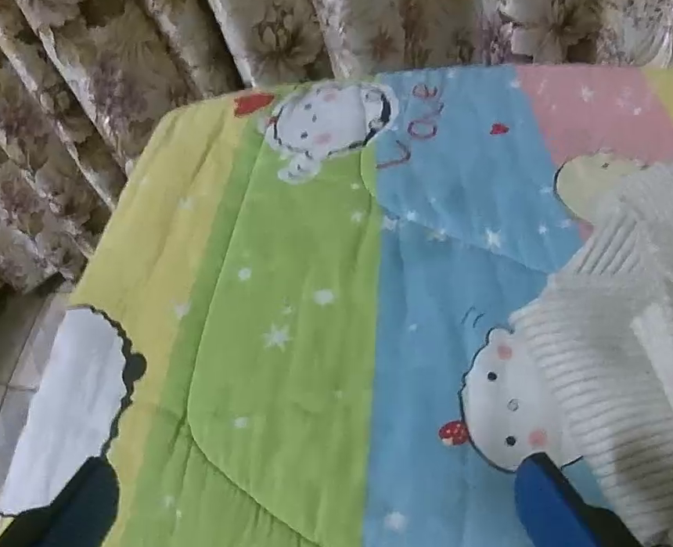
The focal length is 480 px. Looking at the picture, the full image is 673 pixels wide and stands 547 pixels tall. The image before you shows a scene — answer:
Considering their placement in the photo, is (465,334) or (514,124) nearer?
(465,334)

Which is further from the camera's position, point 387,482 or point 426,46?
point 426,46

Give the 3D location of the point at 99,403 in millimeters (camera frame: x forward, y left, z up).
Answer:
(235, 130, -70)

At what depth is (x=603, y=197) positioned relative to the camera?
24.4 centimetres

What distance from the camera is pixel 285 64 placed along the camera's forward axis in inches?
23.87

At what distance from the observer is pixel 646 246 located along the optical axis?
210mm

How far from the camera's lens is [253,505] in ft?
0.616

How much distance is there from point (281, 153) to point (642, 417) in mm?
282

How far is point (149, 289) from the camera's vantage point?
282 millimetres

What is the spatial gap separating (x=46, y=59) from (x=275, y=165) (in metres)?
0.473

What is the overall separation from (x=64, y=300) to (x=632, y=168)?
1.297 meters

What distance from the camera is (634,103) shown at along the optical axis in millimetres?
301

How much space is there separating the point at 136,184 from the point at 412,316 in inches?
9.86

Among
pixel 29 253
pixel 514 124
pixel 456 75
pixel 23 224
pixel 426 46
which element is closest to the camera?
pixel 514 124

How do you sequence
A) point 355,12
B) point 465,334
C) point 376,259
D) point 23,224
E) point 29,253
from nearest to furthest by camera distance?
point 465,334, point 376,259, point 355,12, point 23,224, point 29,253

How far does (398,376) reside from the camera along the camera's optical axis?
21.3cm

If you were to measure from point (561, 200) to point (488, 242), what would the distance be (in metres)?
0.056

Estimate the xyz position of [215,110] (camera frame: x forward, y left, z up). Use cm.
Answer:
(40.1, 10.5, 14.6)

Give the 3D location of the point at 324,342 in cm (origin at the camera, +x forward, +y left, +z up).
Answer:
(23.3, 0.6, -3.3)

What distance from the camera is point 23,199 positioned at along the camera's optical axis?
870mm

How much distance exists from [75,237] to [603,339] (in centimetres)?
92.4

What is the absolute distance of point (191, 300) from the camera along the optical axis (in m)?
0.269

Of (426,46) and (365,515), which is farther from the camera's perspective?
(426,46)
